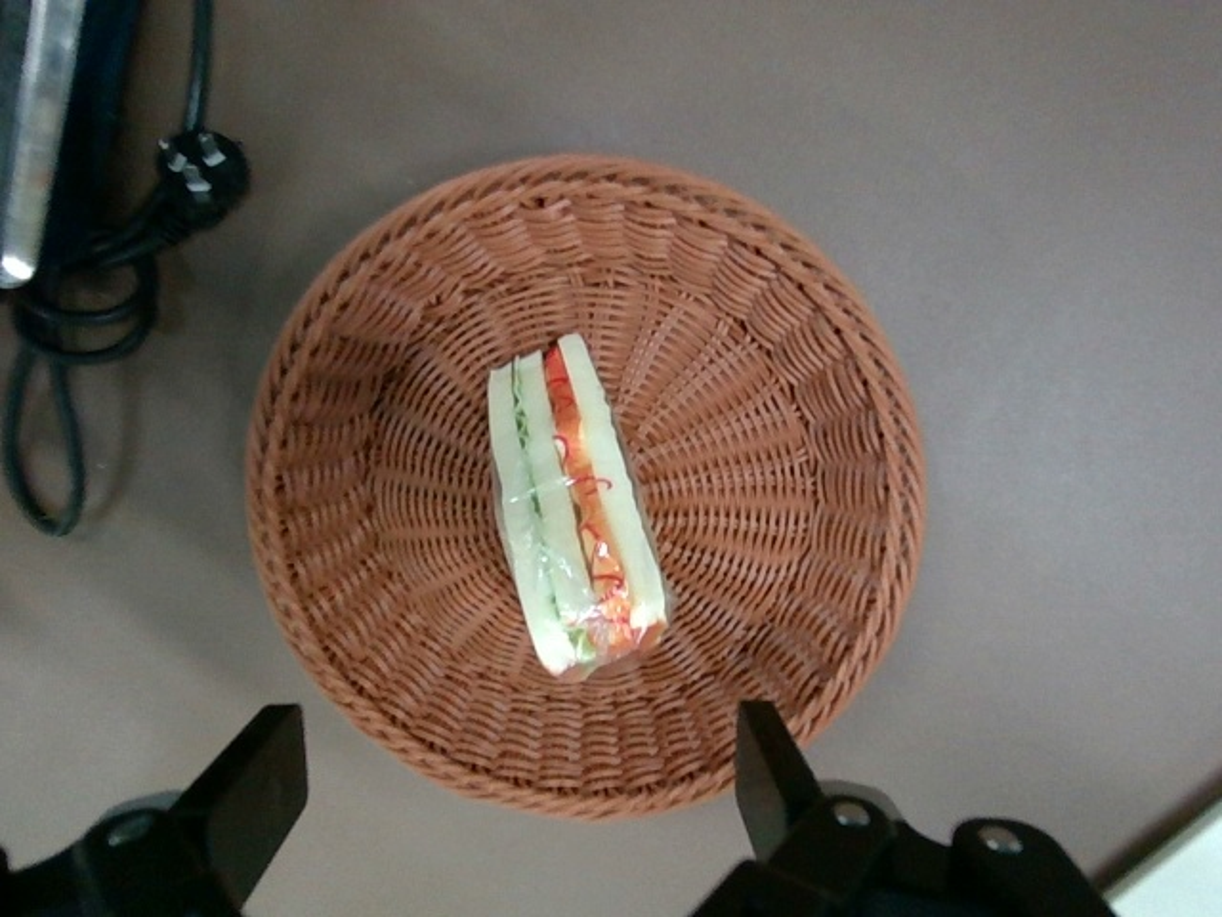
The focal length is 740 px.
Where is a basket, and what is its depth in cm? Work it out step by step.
Position in the image: (783, 365)
Edges: (291, 644), (875, 328)
Size in pixels = sqrt((875 - 291)^2 + (644 - 328)^2) = 664 px
True size: about 28.8 cm
Distance = focal length * true size / size in pixels = 740 * 28.8 / 664 = 32.1 cm
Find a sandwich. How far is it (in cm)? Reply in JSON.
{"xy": [575, 505], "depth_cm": 29.8}
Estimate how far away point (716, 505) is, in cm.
35.3
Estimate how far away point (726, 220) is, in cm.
29.7
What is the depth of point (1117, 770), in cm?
37.6
